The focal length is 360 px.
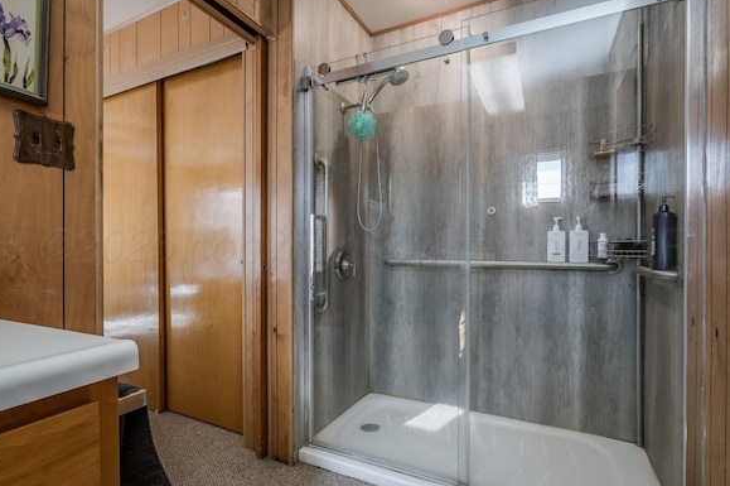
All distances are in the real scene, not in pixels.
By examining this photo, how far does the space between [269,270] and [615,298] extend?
1.75 m

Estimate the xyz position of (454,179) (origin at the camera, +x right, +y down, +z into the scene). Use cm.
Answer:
(52, -37, 210)

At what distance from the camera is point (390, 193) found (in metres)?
2.24

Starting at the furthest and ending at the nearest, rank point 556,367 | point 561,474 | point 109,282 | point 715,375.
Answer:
point 109,282 → point 556,367 → point 561,474 → point 715,375

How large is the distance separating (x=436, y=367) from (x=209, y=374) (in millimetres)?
1345

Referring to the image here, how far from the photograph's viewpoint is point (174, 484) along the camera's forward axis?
1.53 m

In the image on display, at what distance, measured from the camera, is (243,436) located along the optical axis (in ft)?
6.20

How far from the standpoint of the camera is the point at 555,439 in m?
1.82

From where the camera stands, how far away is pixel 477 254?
2063mm

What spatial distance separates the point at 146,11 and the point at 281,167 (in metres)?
1.45

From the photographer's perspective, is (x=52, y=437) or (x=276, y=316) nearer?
(x=52, y=437)

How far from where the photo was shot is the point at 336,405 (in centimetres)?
201

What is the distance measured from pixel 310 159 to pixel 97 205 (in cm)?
99

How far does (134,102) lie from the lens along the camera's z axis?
2.30 metres

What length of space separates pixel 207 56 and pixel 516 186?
186 cm

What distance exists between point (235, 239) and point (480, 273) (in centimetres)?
143

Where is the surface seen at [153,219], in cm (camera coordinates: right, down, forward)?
(-131, -15, 222)

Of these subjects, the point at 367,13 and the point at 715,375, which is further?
the point at 367,13

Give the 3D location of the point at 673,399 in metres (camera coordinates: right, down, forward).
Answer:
(1.16, 0.59, 1.33)

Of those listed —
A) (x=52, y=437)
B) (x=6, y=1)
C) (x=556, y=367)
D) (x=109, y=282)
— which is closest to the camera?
(x=52, y=437)

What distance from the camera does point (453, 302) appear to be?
2.09 m

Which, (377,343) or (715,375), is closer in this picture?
(715,375)

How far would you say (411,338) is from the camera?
7.31ft
